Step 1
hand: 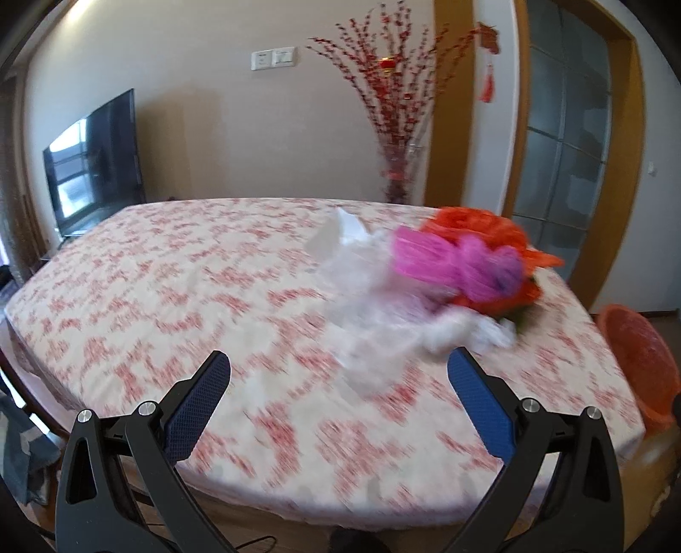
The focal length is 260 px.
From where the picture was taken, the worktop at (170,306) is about 27.4 cm away.
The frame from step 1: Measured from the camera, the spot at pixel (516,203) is 119.1 cm away.
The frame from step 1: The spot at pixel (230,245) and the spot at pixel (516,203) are 146.0 cm apart.
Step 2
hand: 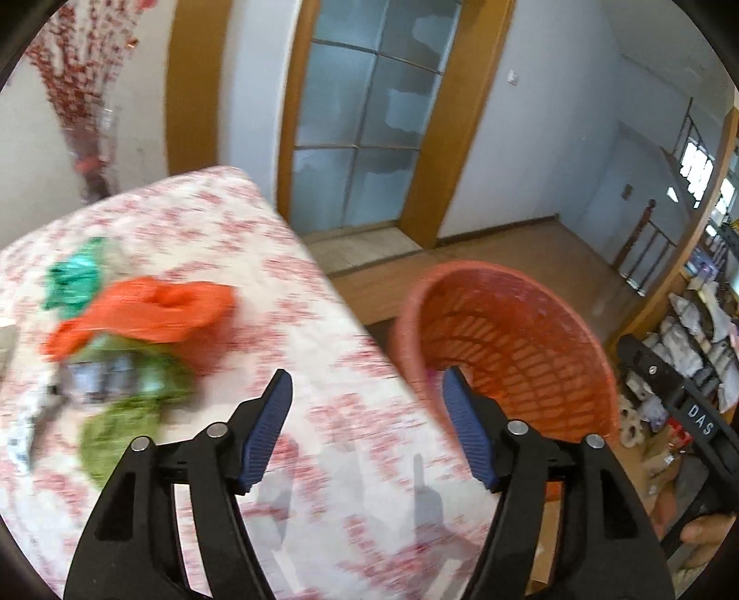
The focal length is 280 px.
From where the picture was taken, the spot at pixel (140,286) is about 14.0 cm away.
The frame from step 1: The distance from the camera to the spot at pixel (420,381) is 20.8 cm.
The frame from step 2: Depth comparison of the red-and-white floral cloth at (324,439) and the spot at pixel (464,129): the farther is the spot at pixel (464,129).
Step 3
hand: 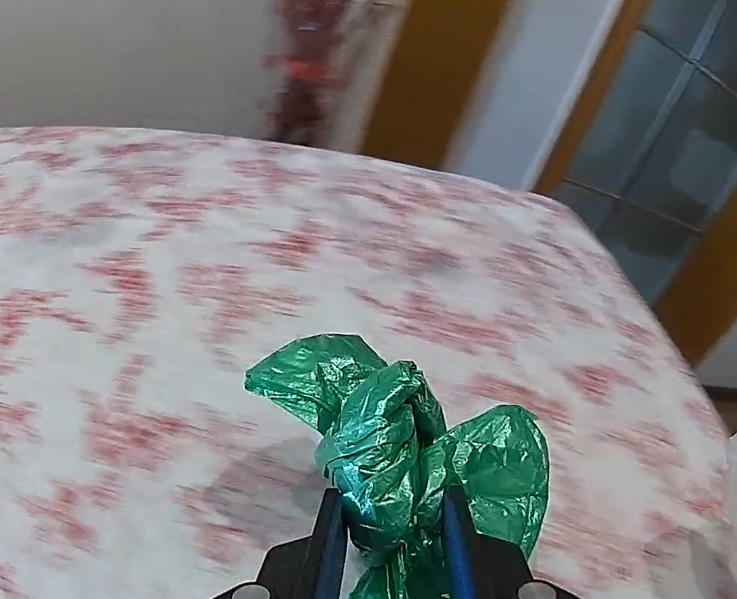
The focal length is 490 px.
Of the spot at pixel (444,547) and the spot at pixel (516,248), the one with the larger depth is the spot at pixel (516,248).
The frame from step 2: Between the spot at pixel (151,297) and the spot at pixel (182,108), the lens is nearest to the spot at pixel (151,297).
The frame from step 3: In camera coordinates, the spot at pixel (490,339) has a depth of 27.3 cm.
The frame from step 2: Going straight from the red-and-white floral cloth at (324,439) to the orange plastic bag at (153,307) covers 12.3 cm.
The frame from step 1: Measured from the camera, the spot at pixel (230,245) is 40.5 cm away.
